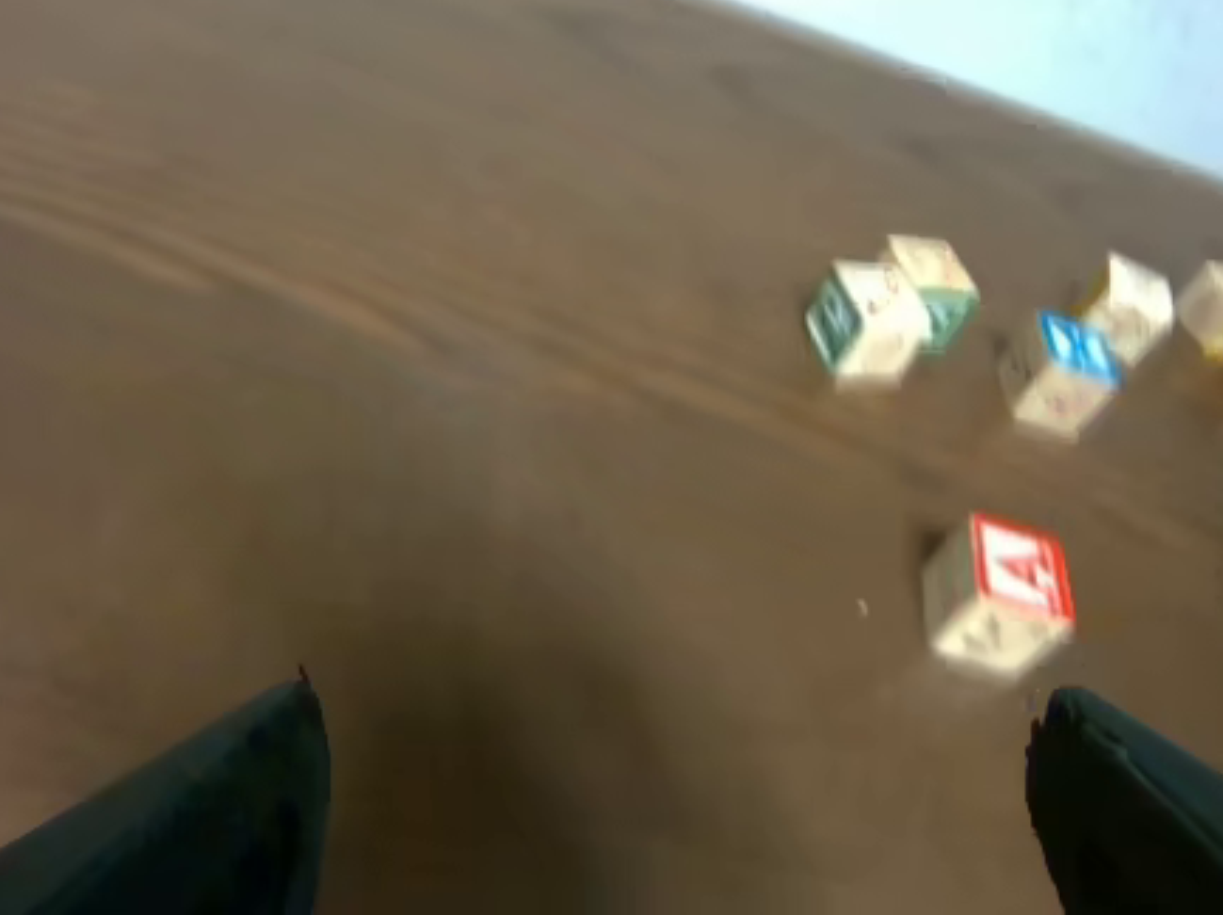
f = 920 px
would the cube at (998, 580) be more than 0.6 inches across
Yes.

The cube at (998, 580) or the block at (922, 255), which one's closer?
The cube.

